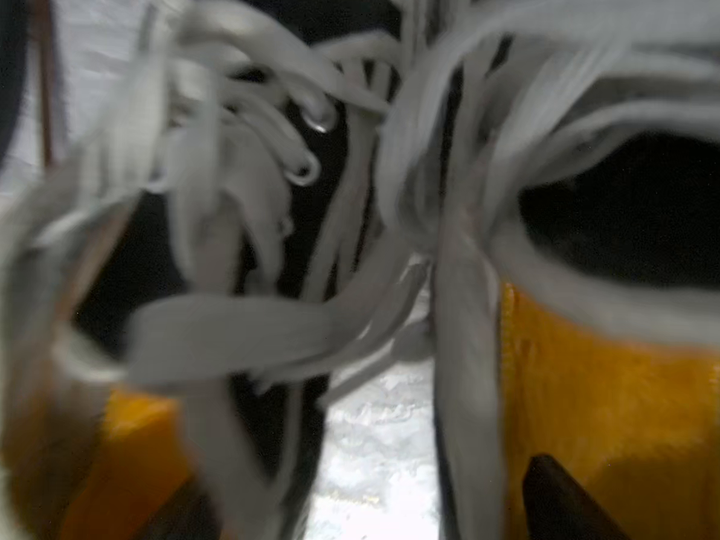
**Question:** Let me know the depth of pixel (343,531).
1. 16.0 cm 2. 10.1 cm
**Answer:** 1.

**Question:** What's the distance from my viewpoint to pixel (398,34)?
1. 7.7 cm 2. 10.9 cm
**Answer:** 2.

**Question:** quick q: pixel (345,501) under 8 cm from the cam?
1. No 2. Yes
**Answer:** 1.

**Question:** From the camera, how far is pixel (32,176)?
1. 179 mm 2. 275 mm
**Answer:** 1.

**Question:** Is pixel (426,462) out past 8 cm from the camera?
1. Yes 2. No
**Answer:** 1.

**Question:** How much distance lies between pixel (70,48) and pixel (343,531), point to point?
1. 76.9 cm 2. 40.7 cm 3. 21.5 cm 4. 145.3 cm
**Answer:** 3.

